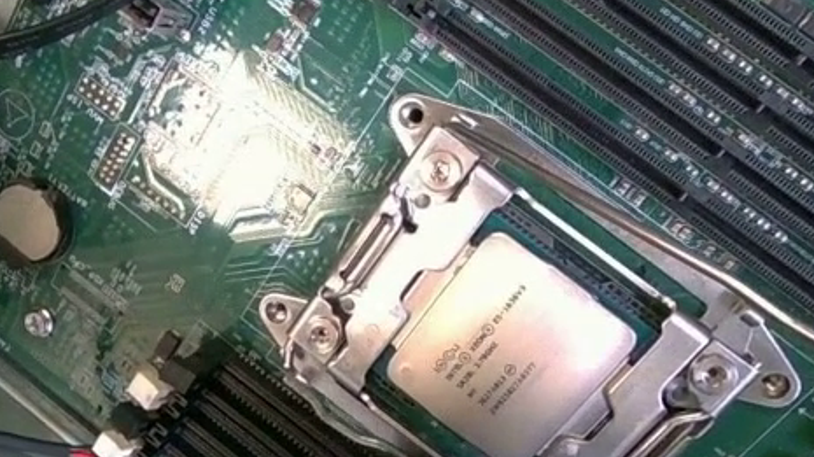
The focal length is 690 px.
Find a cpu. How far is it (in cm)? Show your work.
Position in the image: (505, 352)
Endpoints: (447, 426), (569, 279)
Apparent span = √((569 − 447)² + (426 − 279)²) = 191 px
True span ≈ 4.2 cm
Distance = focal length × true span / apparent span = 690 × 4.2 / 191 = 15.2 cm
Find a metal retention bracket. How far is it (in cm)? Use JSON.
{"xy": [359, 267], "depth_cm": 15.2}
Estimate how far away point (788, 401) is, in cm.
13.9
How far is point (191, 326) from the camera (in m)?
0.174
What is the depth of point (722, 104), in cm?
12.9
